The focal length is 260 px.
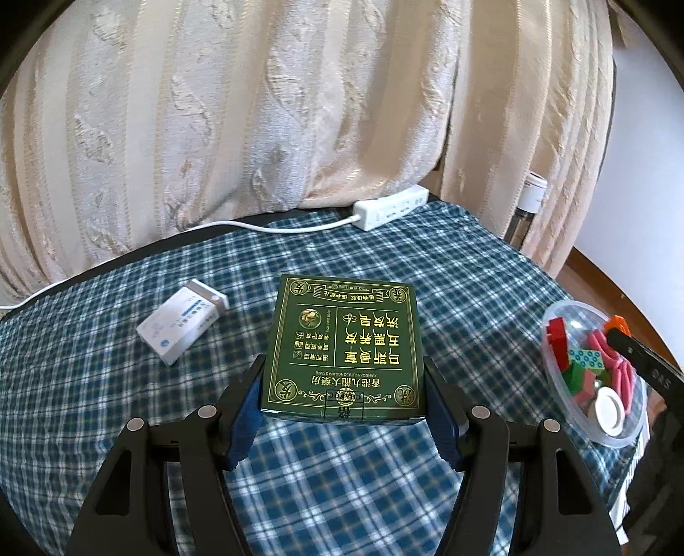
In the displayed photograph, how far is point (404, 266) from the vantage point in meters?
0.357

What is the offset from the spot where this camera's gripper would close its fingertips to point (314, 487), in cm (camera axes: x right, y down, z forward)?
(-2.1, 11.3, 2.6)

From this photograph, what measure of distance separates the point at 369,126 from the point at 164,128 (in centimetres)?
34.7

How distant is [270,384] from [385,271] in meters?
0.276

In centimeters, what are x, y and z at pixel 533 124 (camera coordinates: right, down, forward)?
(40.8, -35.5, 36.9)

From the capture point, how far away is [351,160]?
0.443 meters

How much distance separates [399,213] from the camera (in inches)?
18.29

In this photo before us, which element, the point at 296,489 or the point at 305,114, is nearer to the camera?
the point at 296,489

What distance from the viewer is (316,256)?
366 millimetres

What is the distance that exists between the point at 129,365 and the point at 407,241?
1.393 feet

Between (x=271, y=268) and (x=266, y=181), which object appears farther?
(x=266, y=181)

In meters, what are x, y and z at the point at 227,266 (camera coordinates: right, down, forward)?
(-0.161, -0.033, 0.343)

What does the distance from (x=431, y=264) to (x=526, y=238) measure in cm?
71.2

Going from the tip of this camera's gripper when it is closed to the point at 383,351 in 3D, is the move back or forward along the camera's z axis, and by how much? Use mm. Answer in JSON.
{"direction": "back", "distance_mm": 25}

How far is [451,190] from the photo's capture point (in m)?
0.582

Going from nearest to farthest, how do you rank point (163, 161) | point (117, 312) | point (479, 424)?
point (479, 424) → point (117, 312) → point (163, 161)

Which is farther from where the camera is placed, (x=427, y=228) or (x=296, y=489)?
(x=427, y=228)

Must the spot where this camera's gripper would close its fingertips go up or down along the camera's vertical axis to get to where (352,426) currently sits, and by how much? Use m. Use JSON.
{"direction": "down", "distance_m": 0.077}

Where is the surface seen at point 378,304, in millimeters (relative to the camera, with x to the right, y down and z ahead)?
(16, 6, 118)

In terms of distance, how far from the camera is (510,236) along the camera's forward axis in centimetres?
65.4

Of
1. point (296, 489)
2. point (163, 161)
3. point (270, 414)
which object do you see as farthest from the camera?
point (163, 161)

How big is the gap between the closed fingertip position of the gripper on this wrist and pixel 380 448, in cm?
10.9

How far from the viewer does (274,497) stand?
0.479 feet

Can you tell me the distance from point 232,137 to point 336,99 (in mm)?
168

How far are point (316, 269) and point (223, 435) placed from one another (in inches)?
11.39

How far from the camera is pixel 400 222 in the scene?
45.6cm

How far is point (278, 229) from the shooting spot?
1.294ft
